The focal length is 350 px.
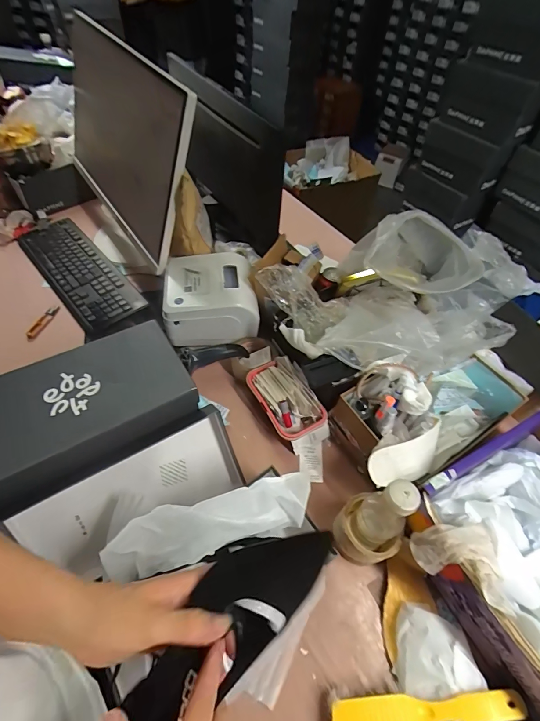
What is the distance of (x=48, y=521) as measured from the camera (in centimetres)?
47.0

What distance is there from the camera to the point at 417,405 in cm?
53.8

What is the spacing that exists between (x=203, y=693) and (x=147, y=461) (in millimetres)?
316

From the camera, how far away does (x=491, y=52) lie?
1.979 ft

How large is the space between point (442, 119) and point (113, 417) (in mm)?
838

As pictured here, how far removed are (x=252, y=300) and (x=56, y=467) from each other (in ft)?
1.473

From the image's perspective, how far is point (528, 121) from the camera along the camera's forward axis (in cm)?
61.6

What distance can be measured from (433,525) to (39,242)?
1031 mm

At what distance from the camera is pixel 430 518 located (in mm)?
456

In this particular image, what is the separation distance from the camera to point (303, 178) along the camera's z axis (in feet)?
6.084

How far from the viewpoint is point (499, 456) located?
0.541 metres

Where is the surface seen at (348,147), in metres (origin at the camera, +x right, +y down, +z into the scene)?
(0.444, -1.204, 1.959)

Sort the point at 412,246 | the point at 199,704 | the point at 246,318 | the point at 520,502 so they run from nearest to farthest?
the point at 199,704 < the point at 520,502 < the point at 412,246 < the point at 246,318

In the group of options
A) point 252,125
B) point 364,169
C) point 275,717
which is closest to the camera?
point 275,717

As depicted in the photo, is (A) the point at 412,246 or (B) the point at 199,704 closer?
(B) the point at 199,704

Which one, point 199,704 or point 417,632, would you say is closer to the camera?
point 199,704

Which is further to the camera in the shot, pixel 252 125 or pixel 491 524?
pixel 252 125

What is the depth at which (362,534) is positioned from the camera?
0.509 metres

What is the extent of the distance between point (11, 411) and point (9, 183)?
0.772 metres

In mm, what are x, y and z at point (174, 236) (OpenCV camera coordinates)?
(-203, -261, 730)

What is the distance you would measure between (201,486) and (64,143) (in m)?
1.003

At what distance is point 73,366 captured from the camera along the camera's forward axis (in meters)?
0.500

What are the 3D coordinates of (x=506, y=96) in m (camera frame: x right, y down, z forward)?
(0.420, -0.469, 0.613)
